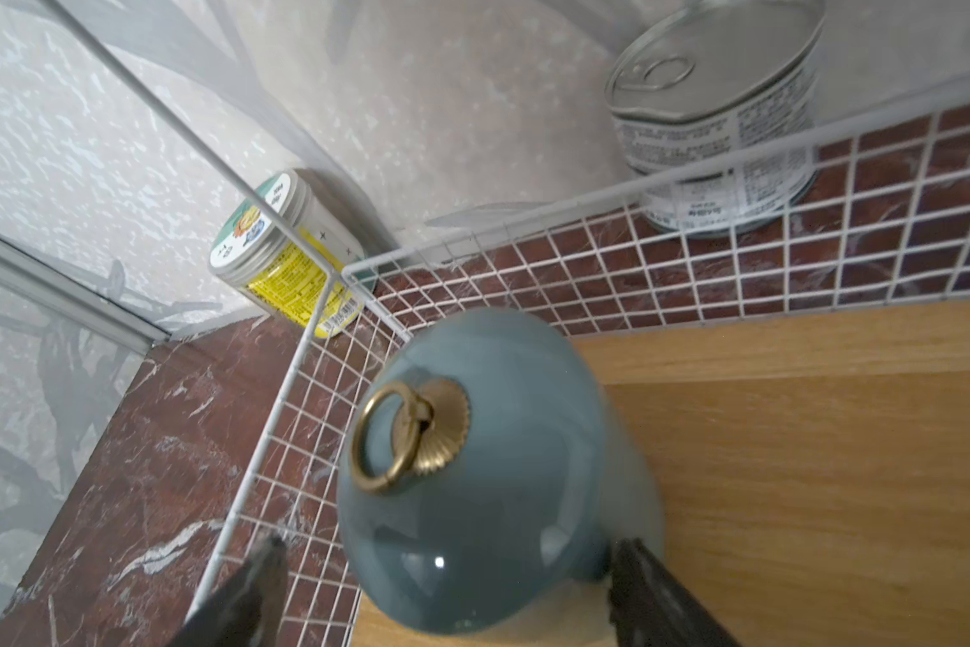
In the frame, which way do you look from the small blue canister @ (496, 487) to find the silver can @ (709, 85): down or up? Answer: up
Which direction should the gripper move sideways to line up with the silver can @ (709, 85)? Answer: right
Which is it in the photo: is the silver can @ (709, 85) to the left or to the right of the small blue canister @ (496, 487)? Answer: right
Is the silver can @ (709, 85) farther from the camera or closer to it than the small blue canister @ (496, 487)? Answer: farther
